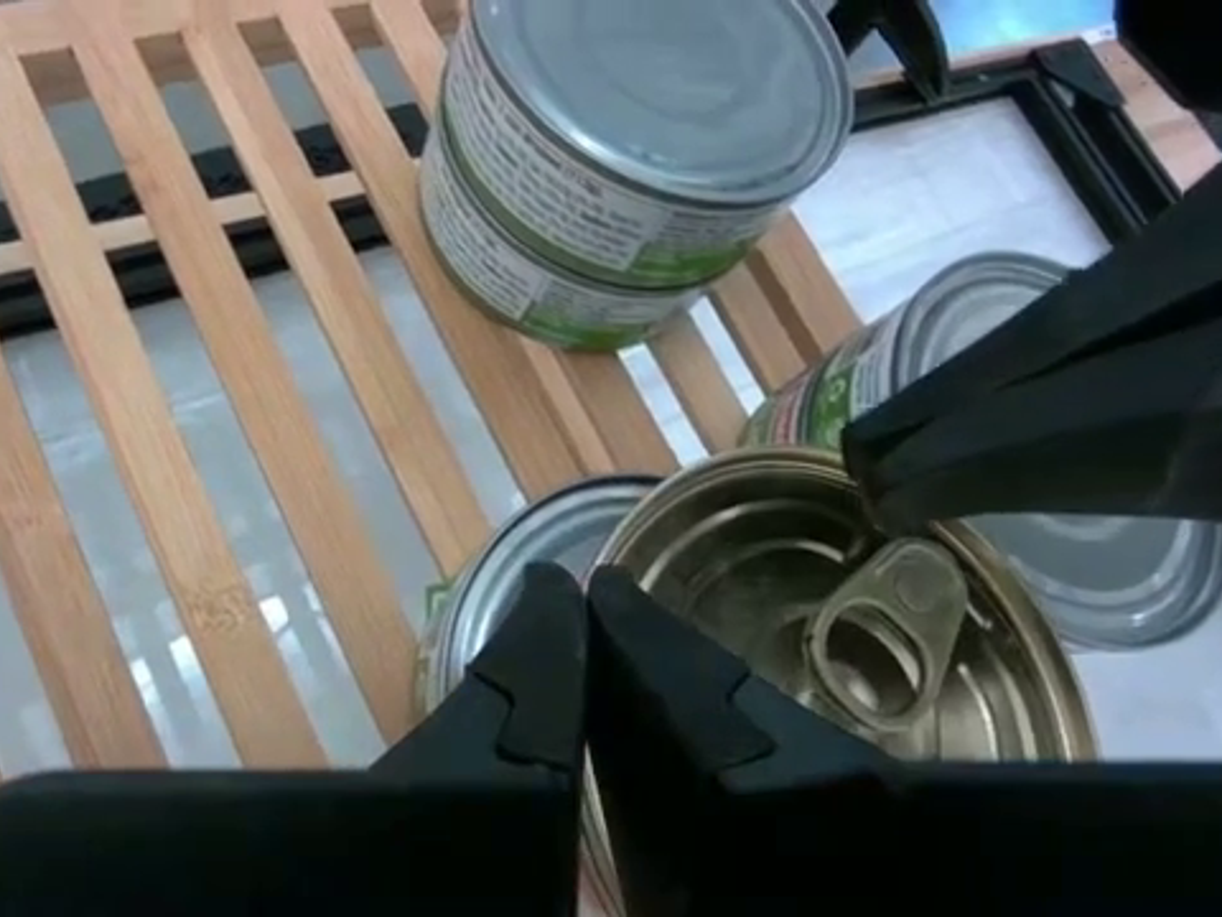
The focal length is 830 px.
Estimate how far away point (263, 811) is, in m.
0.035
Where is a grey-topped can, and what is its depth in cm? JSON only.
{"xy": [647, 115], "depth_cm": 16.3}
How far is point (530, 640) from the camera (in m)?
0.081
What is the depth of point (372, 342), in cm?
20.5
